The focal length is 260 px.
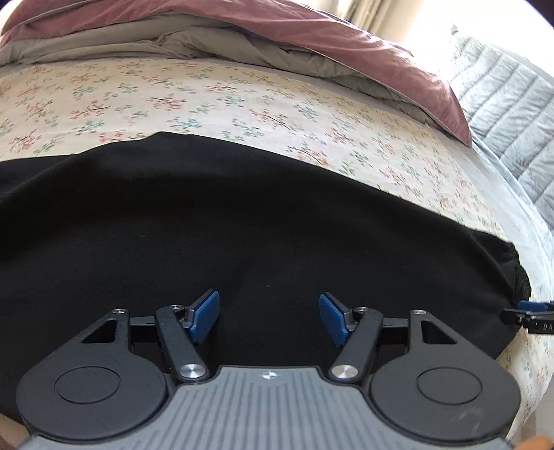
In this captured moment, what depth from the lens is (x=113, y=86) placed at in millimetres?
303

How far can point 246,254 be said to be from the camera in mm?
174

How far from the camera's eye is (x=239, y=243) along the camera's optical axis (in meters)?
0.18

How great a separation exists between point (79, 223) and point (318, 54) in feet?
2.13

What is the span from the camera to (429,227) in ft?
0.84

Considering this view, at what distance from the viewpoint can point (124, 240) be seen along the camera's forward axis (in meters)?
0.15

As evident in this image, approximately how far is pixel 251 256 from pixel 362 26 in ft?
8.19

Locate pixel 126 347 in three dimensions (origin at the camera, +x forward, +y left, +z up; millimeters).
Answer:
(63, 43, -33)

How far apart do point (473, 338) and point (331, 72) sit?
26.20 inches

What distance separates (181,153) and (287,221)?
0.345 feet

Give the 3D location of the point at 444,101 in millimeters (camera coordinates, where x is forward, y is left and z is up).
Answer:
(668, -624, 482)

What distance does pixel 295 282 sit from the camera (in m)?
0.18

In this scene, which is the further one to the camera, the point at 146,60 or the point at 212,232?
the point at 146,60

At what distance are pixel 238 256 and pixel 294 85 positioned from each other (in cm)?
46.4

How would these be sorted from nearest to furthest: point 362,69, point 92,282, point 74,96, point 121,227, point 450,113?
1. point 92,282
2. point 121,227
3. point 74,96
4. point 362,69
5. point 450,113

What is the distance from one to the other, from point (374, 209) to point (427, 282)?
3.59 inches

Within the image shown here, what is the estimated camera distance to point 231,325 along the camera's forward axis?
0.486 feet

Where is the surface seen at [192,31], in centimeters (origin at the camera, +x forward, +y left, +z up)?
(43.2, 17.6, 46.9)

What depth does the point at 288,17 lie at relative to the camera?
0.47 metres

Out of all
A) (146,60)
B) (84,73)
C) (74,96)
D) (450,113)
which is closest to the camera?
(74,96)

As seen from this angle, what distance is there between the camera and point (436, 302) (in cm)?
20.7

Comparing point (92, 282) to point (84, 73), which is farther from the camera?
point (84, 73)

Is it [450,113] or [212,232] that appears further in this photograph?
[450,113]
